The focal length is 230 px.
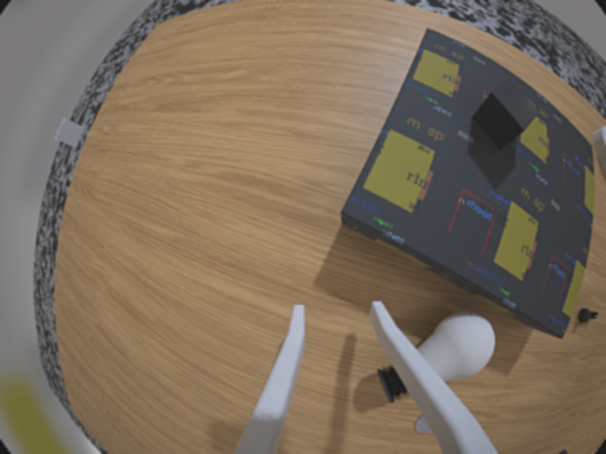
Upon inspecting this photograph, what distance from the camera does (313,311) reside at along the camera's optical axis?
0.14 m

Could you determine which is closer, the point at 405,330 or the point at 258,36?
the point at 405,330

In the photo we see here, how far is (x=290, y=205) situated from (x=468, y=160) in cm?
11.3

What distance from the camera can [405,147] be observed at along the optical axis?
4.06 inches

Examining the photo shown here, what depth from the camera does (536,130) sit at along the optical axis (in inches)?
3.41

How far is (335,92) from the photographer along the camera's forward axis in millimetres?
158

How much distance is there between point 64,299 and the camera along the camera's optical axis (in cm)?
20.4

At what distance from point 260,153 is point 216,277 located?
9.7 cm

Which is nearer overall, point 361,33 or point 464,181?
point 464,181

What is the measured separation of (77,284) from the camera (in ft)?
0.64

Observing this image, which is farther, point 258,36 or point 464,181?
point 258,36

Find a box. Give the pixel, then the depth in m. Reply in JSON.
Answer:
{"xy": [479, 189], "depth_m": 0.093}

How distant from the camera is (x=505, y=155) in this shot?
91 millimetres

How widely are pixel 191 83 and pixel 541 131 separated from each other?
312mm

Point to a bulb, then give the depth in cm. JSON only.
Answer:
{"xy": [449, 351], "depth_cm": 9.2}

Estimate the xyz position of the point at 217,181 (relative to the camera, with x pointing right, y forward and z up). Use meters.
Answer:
(-0.066, 0.166, 0.035)

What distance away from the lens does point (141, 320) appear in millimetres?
167

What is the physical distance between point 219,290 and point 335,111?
0.16 m

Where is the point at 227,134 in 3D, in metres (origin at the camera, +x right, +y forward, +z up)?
(-0.061, 0.170, 0.076)
